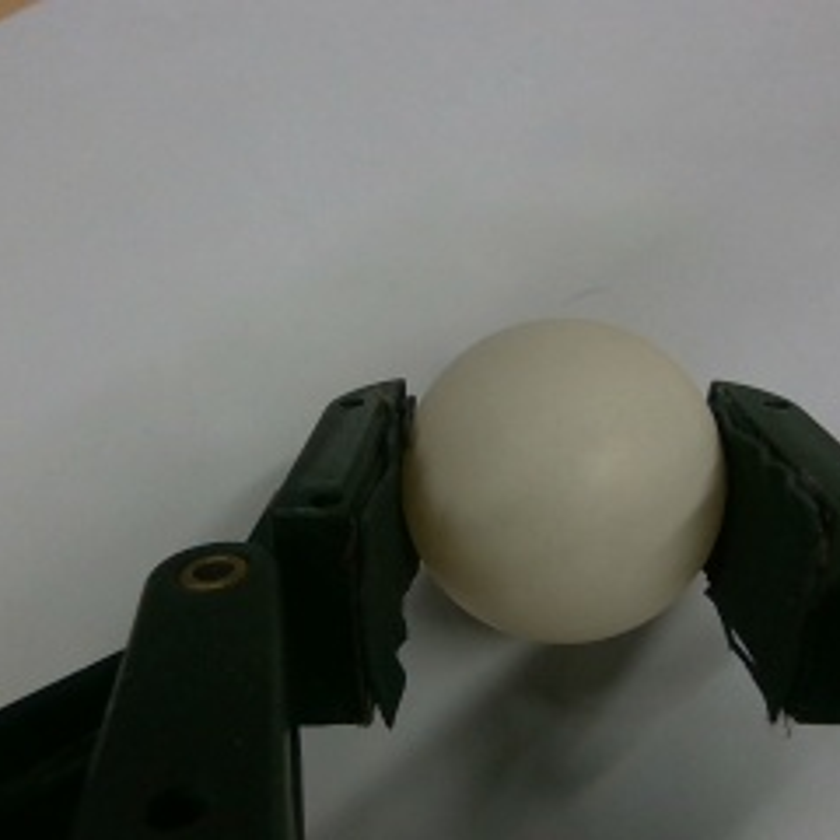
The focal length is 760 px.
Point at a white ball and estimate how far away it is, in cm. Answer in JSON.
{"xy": [565, 453], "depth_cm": 7.0}
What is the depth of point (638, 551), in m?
0.072
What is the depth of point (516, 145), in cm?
15.1
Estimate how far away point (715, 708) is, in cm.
10.5
